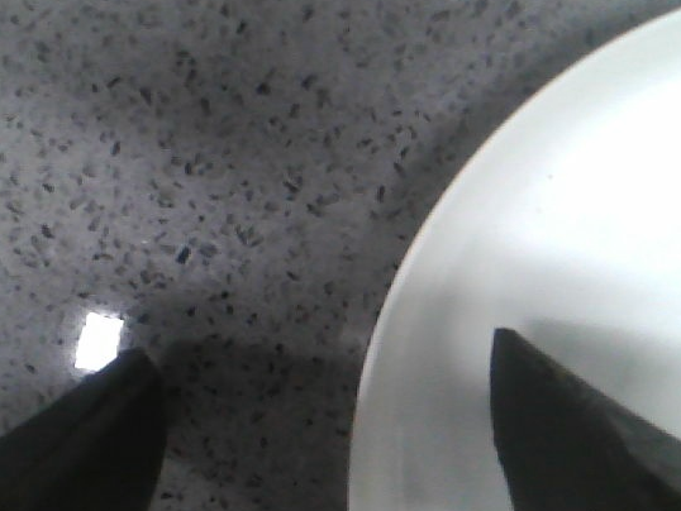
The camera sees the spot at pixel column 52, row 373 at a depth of 12 centimetres.
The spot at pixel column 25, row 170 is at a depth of 12 centimetres.
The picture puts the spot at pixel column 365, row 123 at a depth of 13 centimetres.
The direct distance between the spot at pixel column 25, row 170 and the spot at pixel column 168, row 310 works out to 4 centimetres.
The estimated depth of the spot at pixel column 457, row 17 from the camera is 13 centimetres.
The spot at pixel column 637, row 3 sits 13 centimetres from the camera.
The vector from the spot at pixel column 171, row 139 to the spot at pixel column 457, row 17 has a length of 6 centimetres.
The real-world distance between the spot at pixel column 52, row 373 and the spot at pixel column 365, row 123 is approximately 8 centimetres.
